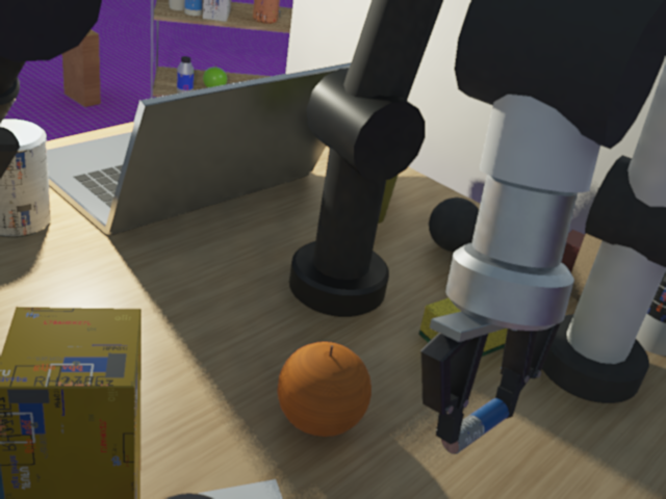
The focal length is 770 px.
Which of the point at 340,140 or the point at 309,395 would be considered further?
the point at 340,140

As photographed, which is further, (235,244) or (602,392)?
(235,244)

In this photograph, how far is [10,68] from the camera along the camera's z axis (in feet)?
1.507

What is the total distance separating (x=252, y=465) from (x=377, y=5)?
40.6 centimetres

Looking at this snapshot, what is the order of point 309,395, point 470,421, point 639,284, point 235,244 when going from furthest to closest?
point 235,244
point 639,284
point 309,395
point 470,421

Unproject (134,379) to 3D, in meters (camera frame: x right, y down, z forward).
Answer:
(-0.103, 0.068, 0.398)

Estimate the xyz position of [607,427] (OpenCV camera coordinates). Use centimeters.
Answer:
(25.5, 16.6, 71.3)

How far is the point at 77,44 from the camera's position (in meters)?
0.437

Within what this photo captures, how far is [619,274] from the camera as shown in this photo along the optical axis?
2.267 feet

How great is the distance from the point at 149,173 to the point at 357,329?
0.277 metres

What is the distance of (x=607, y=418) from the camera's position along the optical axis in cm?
72.4

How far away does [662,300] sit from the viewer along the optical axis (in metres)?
0.794

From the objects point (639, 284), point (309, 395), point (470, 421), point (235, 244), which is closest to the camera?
point (470, 421)

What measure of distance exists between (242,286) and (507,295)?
17.91 inches

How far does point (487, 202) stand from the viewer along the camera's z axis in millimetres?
423

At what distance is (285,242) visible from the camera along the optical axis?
2.985 ft

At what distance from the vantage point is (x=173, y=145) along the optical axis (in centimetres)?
80.8

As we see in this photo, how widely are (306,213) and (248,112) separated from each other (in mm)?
176

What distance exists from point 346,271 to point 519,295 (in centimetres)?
39.4

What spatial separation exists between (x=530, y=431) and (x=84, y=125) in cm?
238.3

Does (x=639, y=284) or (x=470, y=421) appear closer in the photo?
(x=470, y=421)

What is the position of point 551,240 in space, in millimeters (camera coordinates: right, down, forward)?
(117, -5, 412)

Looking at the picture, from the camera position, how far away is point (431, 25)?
0.681 meters
